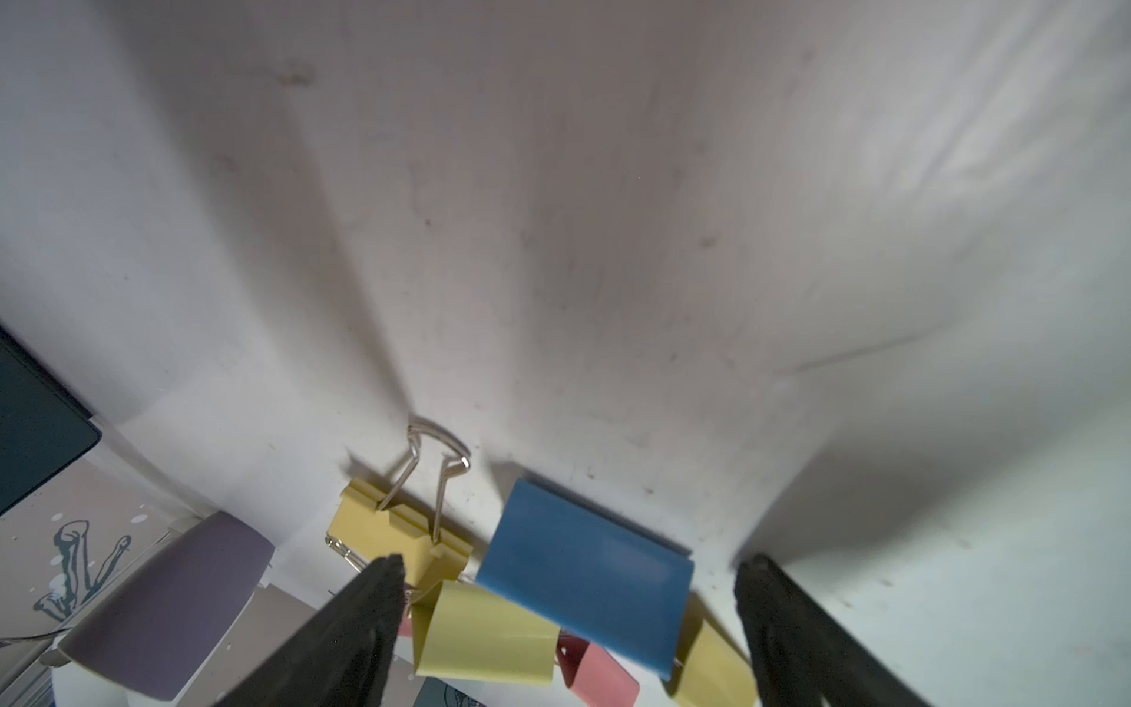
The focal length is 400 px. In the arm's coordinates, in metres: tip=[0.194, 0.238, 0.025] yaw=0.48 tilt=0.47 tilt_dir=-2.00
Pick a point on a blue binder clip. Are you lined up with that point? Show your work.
Blue binder clip: at (567, 563)
Where the gripper would land: (578, 550)
Error right in the picture ≈ -0.003 m
Error up in the picture ≈ -0.003 m
Picture right, in the arm's axes = (cos(yaw), sin(yaw)) = (cos(0.48), sin(0.48)) = (0.887, 0.462)
Picture up, in the arm's axes = (-sin(yaw), cos(yaw)) = (-0.462, 0.887)
Move = error right × picture right + error up × picture up = -0.003 × (0.887, 0.462) + (-0.003) × (-0.462, 0.887) = (-0.001, -0.004) m
New position = tip + move = (0.194, 0.238) + (-0.001, -0.004) = (0.193, 0.234) m
Length of the move = √((-0.001)² + (-0.004)²) = 0.004 m
Lined up (within 0.02 m)? 0.004 < 0.02, so yes
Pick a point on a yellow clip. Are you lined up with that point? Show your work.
Yellow clip: at (480, 639)
Where the gripper would land: (578, 550)
Error right in the picture ≈ -0.029 m
Error up in the picture ≈ -0.060 m
Picture right, in the arm's axes = (cos(yaw), sin(yaw)) = (cos(0.48), sin(0.48)) = (0.887, 0.462)
Picture up, in the arm's axes = (-sin(yaw), cos(yaw)) = (-0.462, 0.887)
Move = error right × picture right + error up × picture up = -0.029 × (0.887, 0.462) + (-0.060) × (-0.462, 0.887) = (0.002, -0.067) m
New position = tip + move = (0.194, 0.238) + (0.002, -0.067) = (0.196, 0.171) m
Length of the move = √(0.002² + (-0.067)²) = 0.067 m
Lined up (within 0.02 m)? 0.067 ≥ 0.02, so no
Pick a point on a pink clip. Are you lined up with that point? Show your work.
Pink clip: at (598, 681)
Where the gripper would land: (578, 550)
Error right in the picture ≈ 0.012 m
Error up in the picture ≈ -0.120 m
Picture right, in the arm's axes = (cos(yaw), sin(yaw)) = (cos(0.48), sin(0.48)) = (0.887, 0.462)
Picture up, in the arm's axes = (-sin(yaw), cos(yaw)) = (-0.462, 0.887)
Move = error right × picture right + error up × picture up = 0.012 × (0.887, 0.462) + (-0.120) × (-0.462, 0.887) = (0.066, -0.101) m
New position = tip + move = (0.194, 0.238) + (0.066, -0.101) = (0.260, 0.137) m
Length of the move = √(0.066² + (-0.101)²) = 0.121 m
Lined up (within 0.02 m)? 0.121 ≥ 0.02, so no
